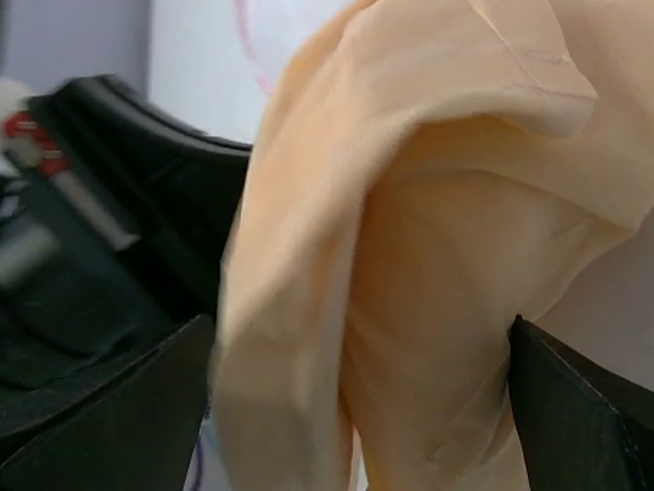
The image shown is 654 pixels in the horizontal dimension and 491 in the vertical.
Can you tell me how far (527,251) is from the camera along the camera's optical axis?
0.12 meters

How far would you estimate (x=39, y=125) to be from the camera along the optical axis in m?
0.17

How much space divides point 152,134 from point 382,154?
0.329 feet

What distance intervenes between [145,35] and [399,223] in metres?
0.57

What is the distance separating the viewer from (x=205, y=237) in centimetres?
19.4

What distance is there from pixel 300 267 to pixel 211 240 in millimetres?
86

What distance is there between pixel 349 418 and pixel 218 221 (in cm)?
9.1

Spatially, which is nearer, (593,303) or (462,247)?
(462,247)

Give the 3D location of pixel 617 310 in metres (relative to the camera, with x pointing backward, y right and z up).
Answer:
(-0.145, 0.078, -0.018)

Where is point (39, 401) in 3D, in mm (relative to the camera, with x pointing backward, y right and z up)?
(-93, -45, -25)

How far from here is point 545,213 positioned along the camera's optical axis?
0.397 feet

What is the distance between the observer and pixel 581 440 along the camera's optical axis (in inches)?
3.47

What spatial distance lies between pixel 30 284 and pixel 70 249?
0.085ft

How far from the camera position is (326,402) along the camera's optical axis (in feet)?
0.40

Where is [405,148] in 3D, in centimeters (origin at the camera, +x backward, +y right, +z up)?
(-11.9, 1.7, 2.0)

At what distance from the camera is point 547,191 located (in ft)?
0.39

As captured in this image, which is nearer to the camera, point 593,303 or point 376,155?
point 376,155

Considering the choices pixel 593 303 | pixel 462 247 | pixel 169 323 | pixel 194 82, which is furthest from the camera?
pixel 194 82

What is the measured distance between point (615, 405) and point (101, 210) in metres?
0.15

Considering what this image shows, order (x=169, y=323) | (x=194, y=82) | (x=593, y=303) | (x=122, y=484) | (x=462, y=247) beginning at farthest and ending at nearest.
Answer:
(x=194, y=82), (x=169, y=323), (x=593, y=303), (x=462, y=247), (x=122, y=484)

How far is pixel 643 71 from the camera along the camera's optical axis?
0.385ft

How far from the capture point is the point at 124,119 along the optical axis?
183 millimetres

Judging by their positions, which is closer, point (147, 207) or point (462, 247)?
point (462, 247)
